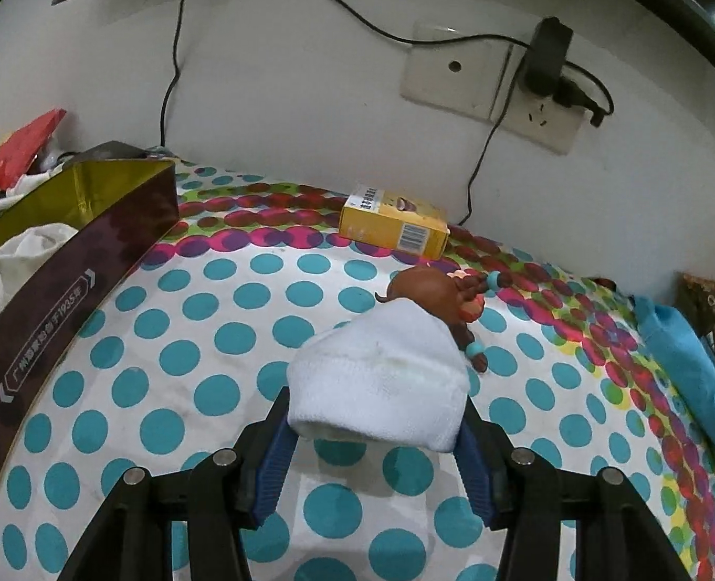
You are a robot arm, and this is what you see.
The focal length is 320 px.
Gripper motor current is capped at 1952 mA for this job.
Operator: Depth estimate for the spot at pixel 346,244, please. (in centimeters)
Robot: 26.0 centimeters
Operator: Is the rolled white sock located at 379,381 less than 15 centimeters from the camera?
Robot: yes
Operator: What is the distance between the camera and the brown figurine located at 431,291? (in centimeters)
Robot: 16.9 centimeters
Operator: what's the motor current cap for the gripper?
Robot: The gripper motor current cap is 1952 mA.
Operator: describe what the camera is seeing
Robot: A black two-jaw gripper has a white cloth item between its jaws, with a brown-haired doll-like figure, a small yellow box and a dark open box on a dotted surface, and wall sockets behind.
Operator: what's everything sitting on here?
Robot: A table against a wall
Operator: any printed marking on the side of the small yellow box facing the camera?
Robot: Yes, there's a black-and-white barcode on it.
